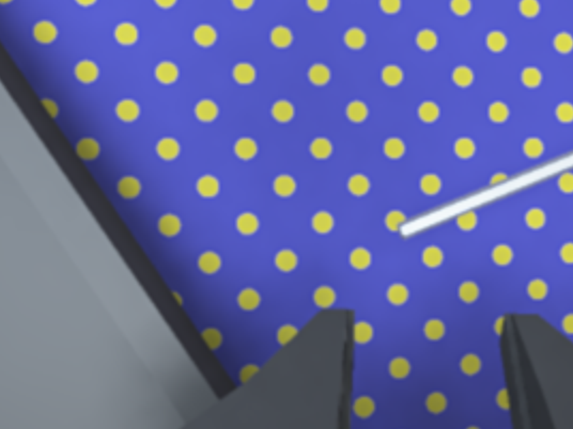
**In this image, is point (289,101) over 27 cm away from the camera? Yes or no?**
No

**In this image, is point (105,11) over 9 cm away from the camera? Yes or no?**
Yes

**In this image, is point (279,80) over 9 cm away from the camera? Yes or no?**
Yes

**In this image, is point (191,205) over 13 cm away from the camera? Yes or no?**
Yes

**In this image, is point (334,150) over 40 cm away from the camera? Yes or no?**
No

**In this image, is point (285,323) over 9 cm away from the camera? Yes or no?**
Yes

